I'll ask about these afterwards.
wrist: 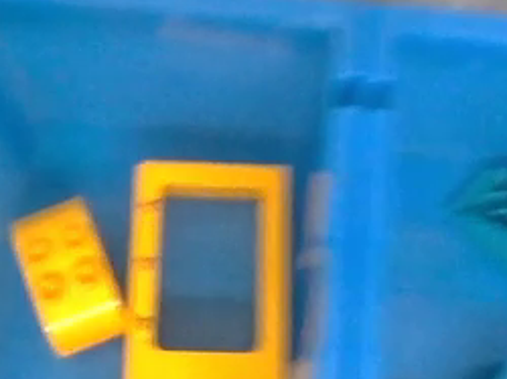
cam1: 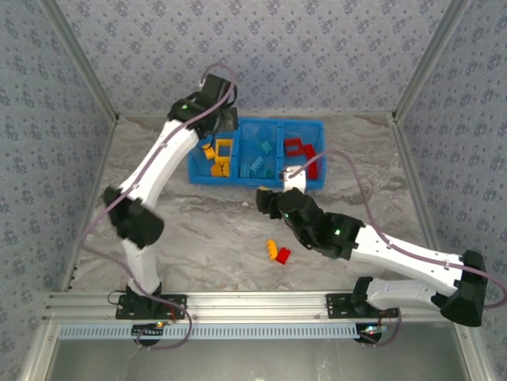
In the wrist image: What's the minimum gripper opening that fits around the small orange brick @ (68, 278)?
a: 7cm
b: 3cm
b
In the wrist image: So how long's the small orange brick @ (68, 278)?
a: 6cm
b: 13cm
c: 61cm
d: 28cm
a
